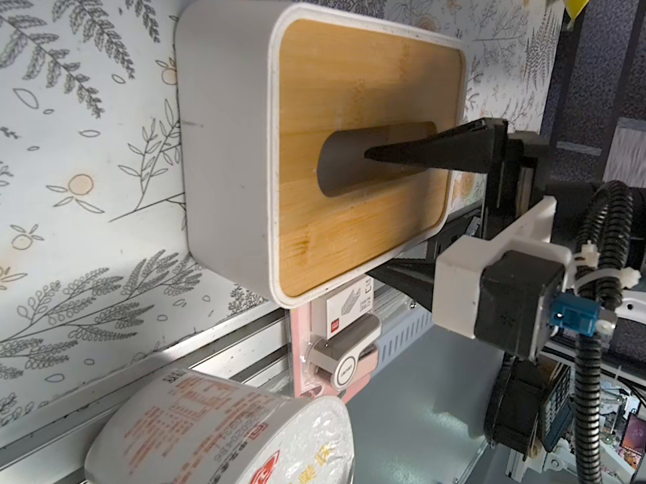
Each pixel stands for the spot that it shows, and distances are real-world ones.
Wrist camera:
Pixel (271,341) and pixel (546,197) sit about 19.1 cm from each other.
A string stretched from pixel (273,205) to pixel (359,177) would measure 6.1 cm.
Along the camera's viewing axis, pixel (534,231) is 20.3 cm out.
